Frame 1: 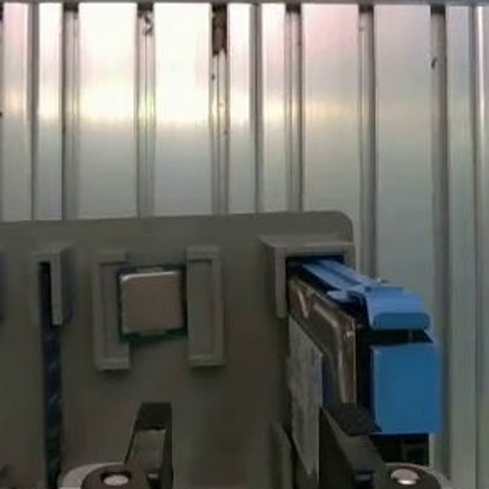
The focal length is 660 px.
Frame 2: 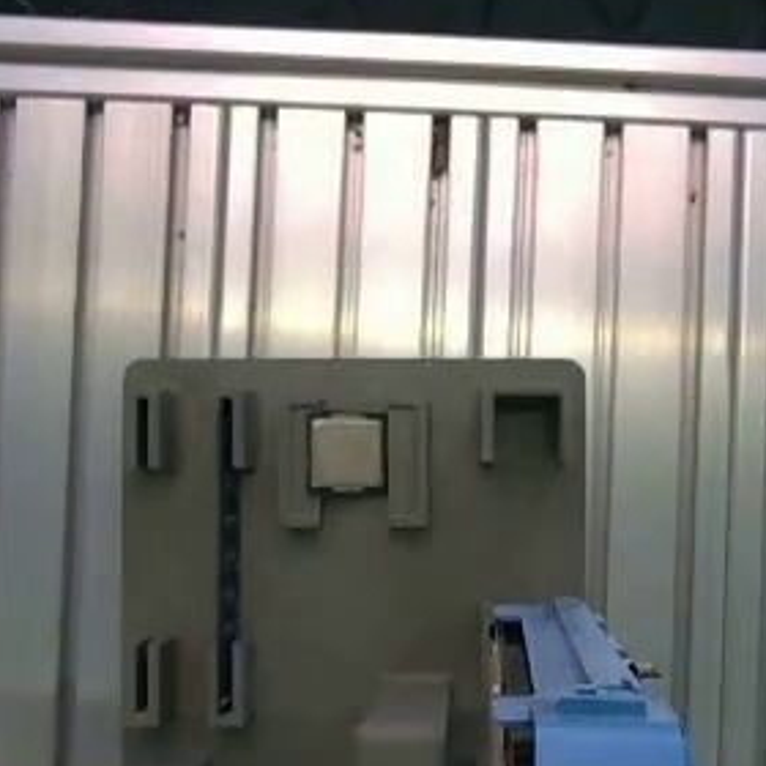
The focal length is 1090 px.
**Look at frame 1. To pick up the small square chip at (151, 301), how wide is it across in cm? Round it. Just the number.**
3

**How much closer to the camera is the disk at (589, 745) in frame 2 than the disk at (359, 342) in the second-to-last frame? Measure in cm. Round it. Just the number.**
8

